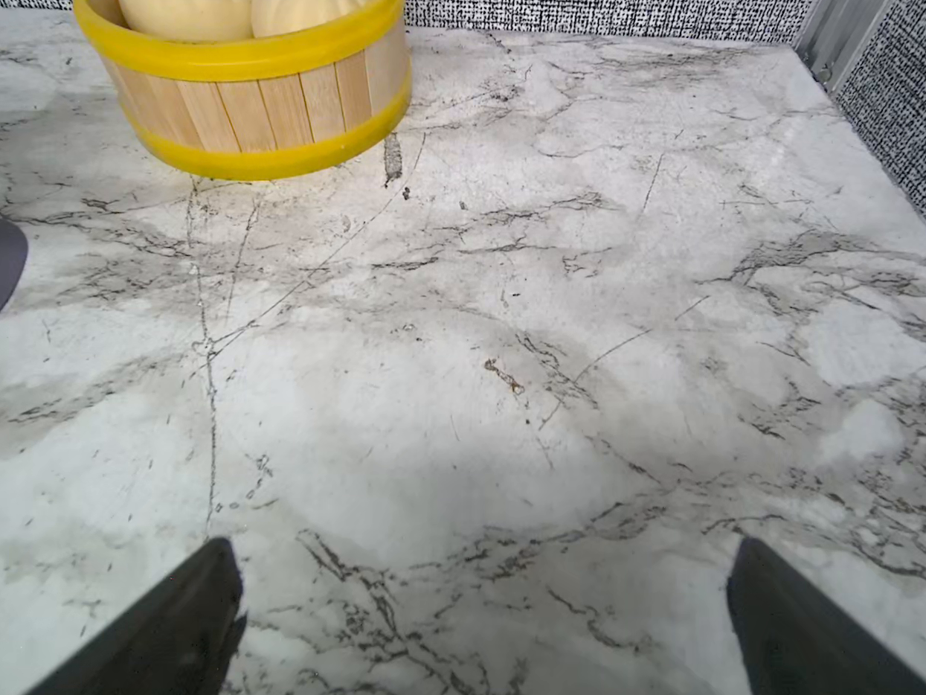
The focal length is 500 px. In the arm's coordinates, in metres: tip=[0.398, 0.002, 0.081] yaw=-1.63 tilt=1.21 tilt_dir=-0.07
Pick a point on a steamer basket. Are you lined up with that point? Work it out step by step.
Steamer basket: at (268, 107)
Going straight down, the gripper lands at: (480, 645)
Offset right in the picture ~ -0.109 m
Offset up in the picture ~ 0.193 m
Picture right, in the arm's axes = (cos(yaw), sin(yaw)) = (cos(-1.63), sin(-1.63)) = (-0.059, -0.998)
Picture up, in the arm's axes = (-sin(yaw), cos(yaw)) = (0.998, -0.059)
Move = offset right * picture right + offset up * picture up = -0.109 * (-0.059, -0.998) + 0.193 * (0.998, -0.059) = (0.199, 0.097) m
Target = tip + move = (0.398, 0.002) + (0.199, 0.097) = (0.597, 0.099) m
Distance to move = sqrt(0.199**2 + 0.097**2) = 0.221 m
Lined up (within 0.02 m)? 0.221 >= 0.02, so no
